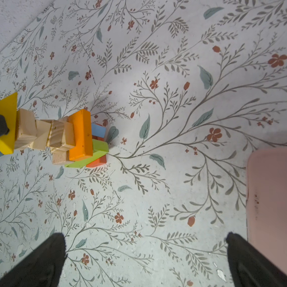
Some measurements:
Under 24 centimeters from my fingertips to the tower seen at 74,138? yes
